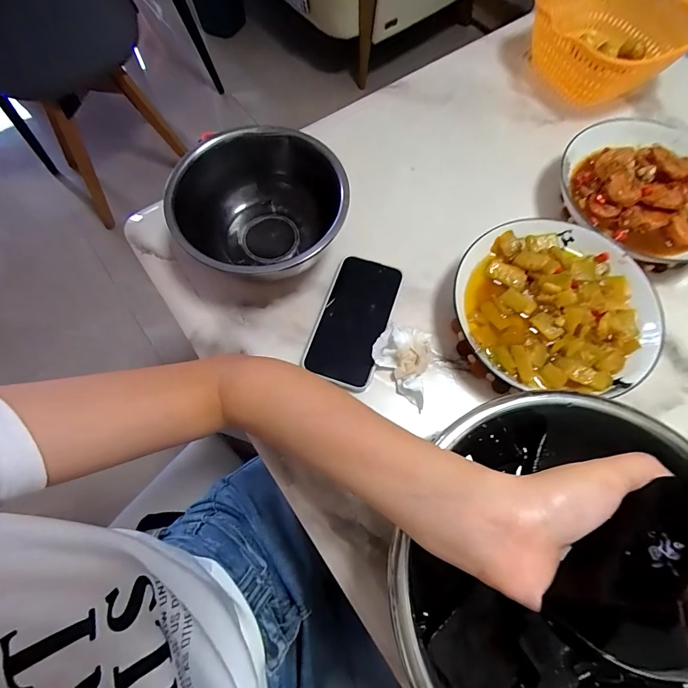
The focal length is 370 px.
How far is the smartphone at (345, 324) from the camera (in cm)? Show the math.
Opposite edges: (378, 263), (331, 381)
Real size across the view ~ 13.6 cm
Apparent size = sqrt((378 - 331)**2 + (381 - 263)**2) = 127 px
Depth = focal length * real size / apparent size = 370 * 13.6 / 127 = 39.6 cm
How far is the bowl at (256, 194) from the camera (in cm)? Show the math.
Opposite edges: (163, 203), (349, 203)
Real size across the view ~ 20.5 cm
Apparent size = 349 - 163 = 186 px
Depth = focal length * real size / apparent size = 370 * 20.5 / 186 = 40.8 cm
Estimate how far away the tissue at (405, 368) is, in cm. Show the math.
Opposite edges: (426, 333), (411, 403)
Real size across the view ~ 7.2 cm
Apparent size = sqrt((426 - 411)**2 + (403 - 333)**2) = 72 px
Depth = focal length * real size / apparent size = 370 * 7.2 / 72 = 37.0 cm
